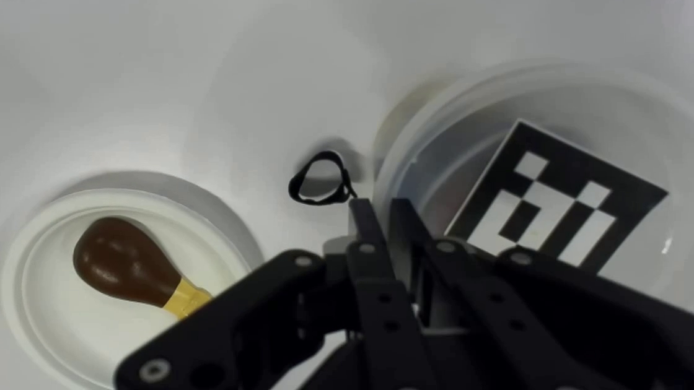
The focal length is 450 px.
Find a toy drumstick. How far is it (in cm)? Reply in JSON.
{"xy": [126, 262], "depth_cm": 25.5}
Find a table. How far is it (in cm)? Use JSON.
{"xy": [148, 68], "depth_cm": 23.0}
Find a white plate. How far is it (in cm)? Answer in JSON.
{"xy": [13, 278], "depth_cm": 26.0}
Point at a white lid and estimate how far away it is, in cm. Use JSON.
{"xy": [79, 328], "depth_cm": 28.4}
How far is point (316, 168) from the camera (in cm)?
24.4
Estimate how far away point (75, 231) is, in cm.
26.0
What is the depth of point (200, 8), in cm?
21.9
